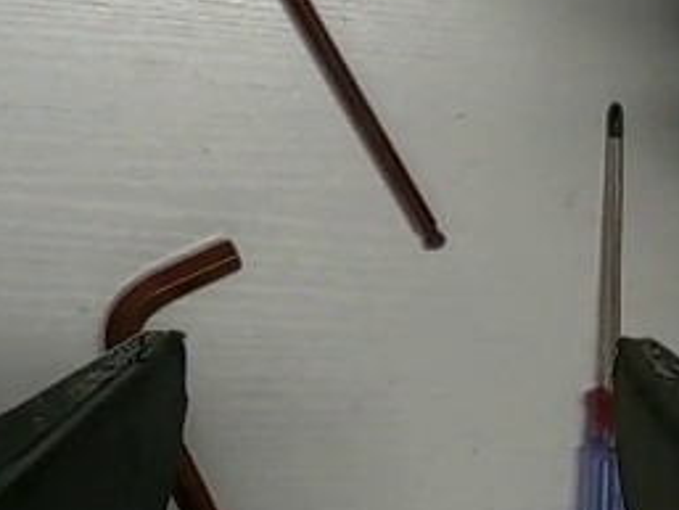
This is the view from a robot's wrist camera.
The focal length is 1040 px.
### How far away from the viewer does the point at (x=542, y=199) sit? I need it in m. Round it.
0.34

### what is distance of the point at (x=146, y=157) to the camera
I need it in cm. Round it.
30

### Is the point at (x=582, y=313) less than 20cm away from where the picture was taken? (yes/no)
No

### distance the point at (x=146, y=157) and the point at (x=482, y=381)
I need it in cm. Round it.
13

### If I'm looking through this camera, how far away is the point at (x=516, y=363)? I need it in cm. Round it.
35

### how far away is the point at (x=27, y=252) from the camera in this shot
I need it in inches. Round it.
12

